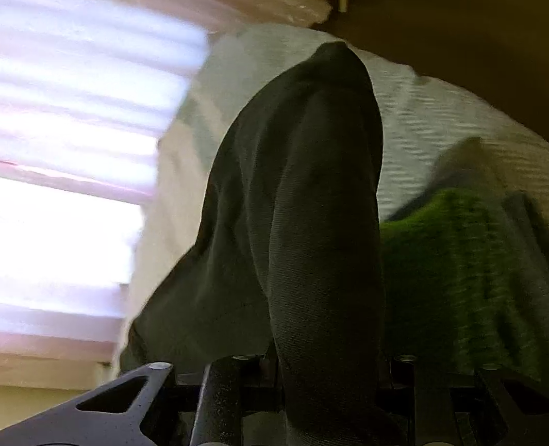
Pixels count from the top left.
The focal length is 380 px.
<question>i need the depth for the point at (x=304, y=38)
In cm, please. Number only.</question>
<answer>61.0</answer>
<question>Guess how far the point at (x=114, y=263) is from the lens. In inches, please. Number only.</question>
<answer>68.6</answer>
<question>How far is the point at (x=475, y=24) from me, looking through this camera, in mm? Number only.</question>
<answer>942</answer>
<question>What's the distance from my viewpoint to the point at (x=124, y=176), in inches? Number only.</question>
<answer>60.8</answer>
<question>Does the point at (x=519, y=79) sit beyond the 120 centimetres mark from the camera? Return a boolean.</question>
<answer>false</answer>
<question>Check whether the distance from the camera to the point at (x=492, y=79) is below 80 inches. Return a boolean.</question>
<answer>true</answer>
